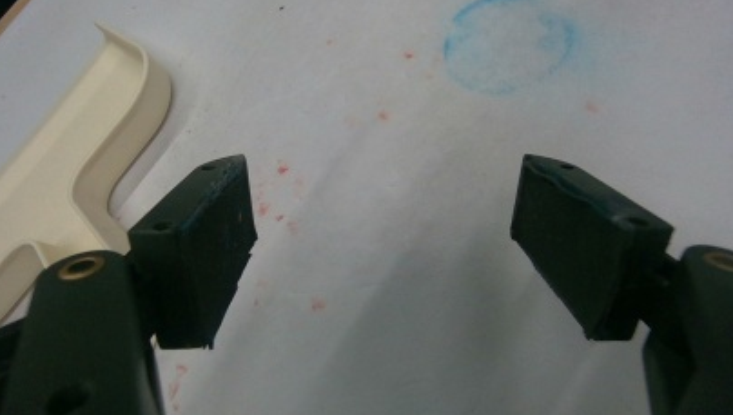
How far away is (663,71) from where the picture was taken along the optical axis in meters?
0.123

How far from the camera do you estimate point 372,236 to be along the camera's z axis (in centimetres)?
13.4

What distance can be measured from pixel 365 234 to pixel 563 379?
0.071 meters

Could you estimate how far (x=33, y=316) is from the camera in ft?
0.196

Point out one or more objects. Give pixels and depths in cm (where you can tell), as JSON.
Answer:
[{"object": "dustpan handle", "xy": [48, 194], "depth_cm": 20.7}, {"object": "ring", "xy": [508, 44]}]

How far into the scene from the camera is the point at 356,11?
0.179 metres

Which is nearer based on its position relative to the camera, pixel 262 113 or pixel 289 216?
pixel 289 216

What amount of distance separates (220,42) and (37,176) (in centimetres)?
13.0

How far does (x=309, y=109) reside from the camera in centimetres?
16.6

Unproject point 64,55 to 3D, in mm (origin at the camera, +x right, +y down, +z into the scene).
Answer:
(-207, -105, 263)

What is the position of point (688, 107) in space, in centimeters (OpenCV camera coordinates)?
(9.5, -3.0, 11.6)

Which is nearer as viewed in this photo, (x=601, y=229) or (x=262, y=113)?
(x=601, y=229)

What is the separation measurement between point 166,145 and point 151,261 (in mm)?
136

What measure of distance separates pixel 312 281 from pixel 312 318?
0.012 meters

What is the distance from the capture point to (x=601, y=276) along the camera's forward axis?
0.074 m

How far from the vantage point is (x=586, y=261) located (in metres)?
0.078

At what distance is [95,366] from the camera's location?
0.052 meters

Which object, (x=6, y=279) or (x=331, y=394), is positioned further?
(x=6, y=279)
